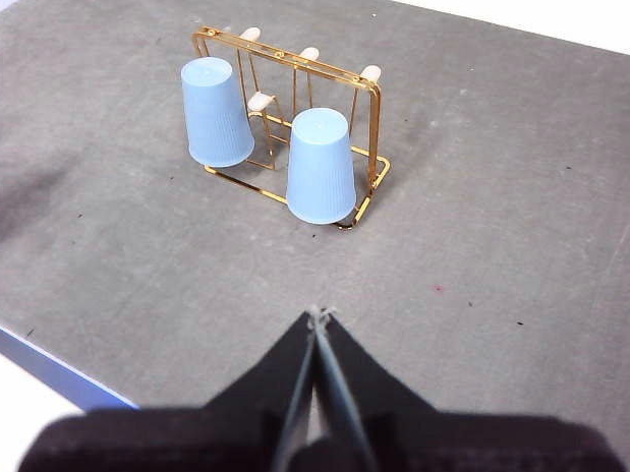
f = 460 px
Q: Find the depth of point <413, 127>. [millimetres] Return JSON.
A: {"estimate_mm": 648}
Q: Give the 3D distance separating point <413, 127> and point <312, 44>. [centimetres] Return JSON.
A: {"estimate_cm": 24.8}
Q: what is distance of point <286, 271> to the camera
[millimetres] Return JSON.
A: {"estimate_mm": 530}
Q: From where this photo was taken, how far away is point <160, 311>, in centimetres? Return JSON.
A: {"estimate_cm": 50.7}
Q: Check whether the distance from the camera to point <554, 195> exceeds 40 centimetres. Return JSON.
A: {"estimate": true}
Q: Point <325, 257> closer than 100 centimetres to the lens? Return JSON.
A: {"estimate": true}
